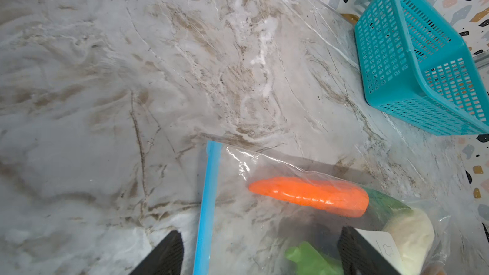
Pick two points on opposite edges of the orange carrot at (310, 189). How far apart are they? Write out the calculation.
Physical size ≈ 12.2 cm
Opposite edges: (267, 179), (367, 204)
Size in pixels = √((367 - 267)² + (204 - 179)²) = 103 px
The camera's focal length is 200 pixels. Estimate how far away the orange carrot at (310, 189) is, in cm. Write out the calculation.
Distance from the camera = focal length × physical size / size in pixels = 200 × 12.2 / 103 = 23.7 cm
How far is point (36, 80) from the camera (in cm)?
16.0
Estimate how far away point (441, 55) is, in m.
0.545
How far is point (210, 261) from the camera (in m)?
0.183
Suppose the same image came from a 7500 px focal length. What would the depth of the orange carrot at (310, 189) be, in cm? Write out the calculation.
Distance from the camera = focal length × physical size / size in pixels = 7500 × 12.2 / 103 = 888.3 cm
